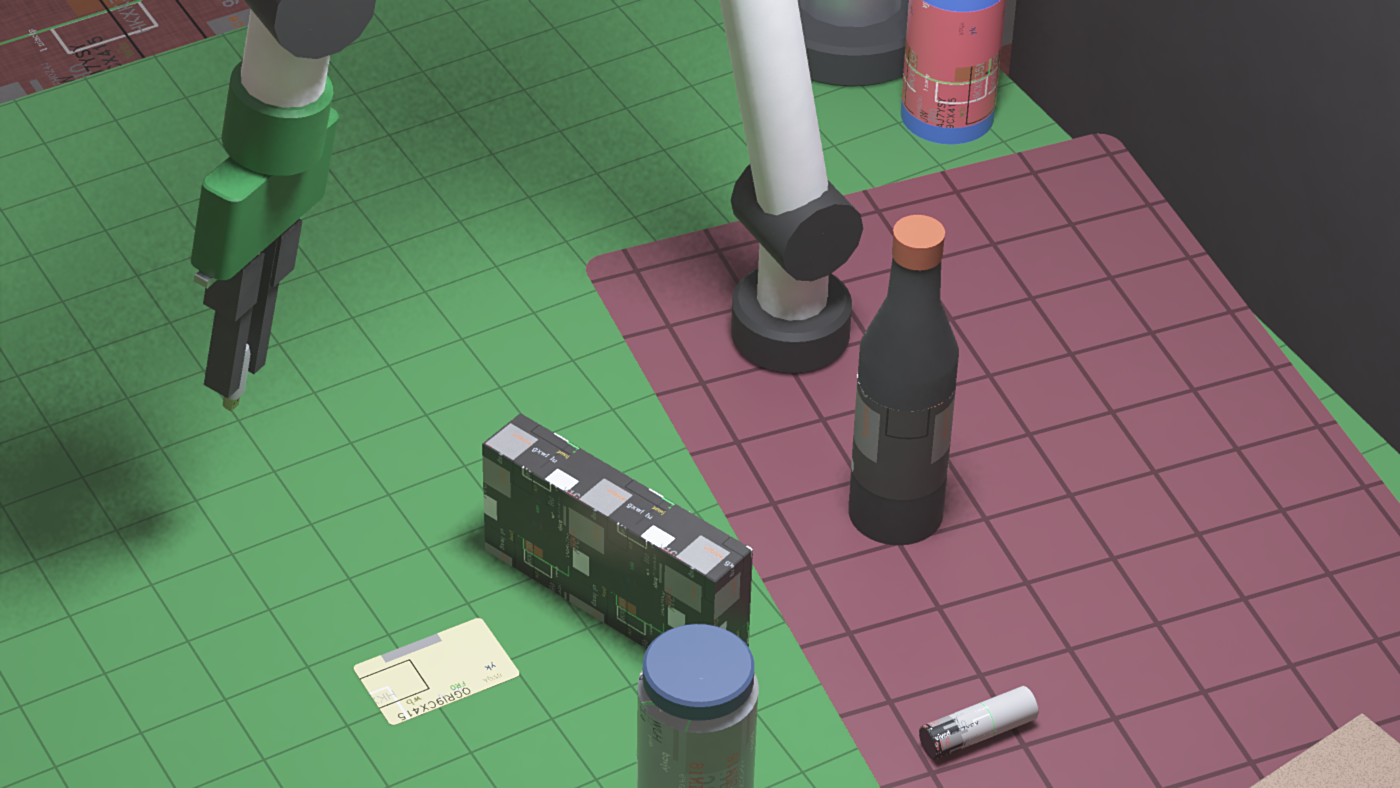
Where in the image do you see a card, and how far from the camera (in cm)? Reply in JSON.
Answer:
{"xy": [436, 671], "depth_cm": 208.2}

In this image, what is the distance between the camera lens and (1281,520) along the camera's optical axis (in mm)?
2192

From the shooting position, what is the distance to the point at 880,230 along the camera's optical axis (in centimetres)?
239.0

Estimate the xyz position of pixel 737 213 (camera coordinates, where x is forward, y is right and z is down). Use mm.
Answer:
(2246, 24, -117)

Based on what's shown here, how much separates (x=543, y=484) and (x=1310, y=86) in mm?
844

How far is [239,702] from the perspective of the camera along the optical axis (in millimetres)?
2062

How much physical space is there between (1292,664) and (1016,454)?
0.24 m

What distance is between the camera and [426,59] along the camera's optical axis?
8.270ft

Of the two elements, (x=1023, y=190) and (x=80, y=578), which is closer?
(x=80, y=578)

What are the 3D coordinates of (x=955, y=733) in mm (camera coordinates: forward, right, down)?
(2030, 149, 198)

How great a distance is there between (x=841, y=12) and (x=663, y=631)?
0.60 metres

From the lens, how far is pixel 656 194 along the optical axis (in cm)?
241.4

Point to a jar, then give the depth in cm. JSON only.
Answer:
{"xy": [697, 711], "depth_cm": 187.8}

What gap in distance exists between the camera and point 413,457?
221.7cm

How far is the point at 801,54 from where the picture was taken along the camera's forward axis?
6.955 feet

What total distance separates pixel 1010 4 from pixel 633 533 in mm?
1703

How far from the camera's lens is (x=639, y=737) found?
192.4 centimetres

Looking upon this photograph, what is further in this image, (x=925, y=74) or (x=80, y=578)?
(x=925, y=74)

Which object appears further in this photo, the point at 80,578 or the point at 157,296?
the point at 157,296
